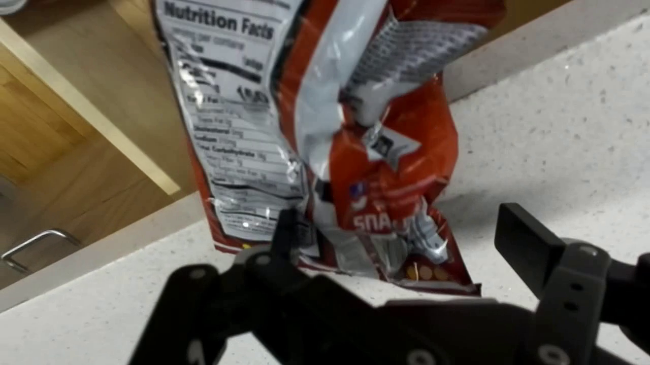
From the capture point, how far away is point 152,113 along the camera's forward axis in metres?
0.27

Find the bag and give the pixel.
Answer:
(325,131)

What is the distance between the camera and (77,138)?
1.20 meters

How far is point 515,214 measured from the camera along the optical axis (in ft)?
0.47

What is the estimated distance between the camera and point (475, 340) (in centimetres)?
8.2

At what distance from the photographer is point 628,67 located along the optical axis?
0.13 metres

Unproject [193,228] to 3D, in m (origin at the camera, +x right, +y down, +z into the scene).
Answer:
(-0.073, 0.027, 0.200)

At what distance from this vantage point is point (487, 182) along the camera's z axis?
0.17 m

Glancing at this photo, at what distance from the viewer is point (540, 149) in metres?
0.16

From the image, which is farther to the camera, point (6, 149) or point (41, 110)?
point (6, 149)

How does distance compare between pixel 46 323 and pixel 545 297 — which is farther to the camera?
pixel 46 323

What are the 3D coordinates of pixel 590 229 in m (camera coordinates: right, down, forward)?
(0.130, 0.026, 0.185)

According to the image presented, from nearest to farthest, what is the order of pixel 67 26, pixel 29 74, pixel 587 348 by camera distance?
pixel 587 348 < pixel 67 26 < pixel 29 74

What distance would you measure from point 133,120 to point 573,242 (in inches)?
10.18

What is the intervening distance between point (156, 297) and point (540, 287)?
22.1 centimetres

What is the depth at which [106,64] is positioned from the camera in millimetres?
252

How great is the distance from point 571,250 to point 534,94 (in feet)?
0.20

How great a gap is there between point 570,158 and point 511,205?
37 millimetres
